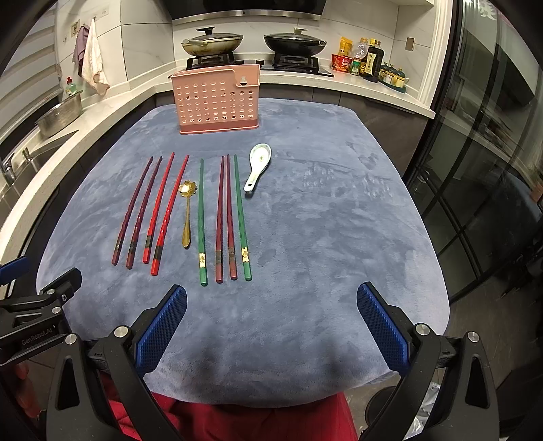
In camera coordinates, the spot at [235, 333] has a depth of 18.9 centimeters.
From where the picture was taken, the spot at [328, 298] is about 21.6 centimeters away.
Between the spot at [274, 126] and the spot at [227, 304], the nearer to the camera turns out to be the spot at [227, 304].
Measured in 3D, the distance from the spot at [279, 309] to the spot at [227, 304] is 5.4 centimeters.
The depth at the spot at [279, 309] is 20.7 centimeters.
In the comparison between the spot at [131, 185] and the spot at [299, 142], the closer to the camera is the spot at [131, 185].
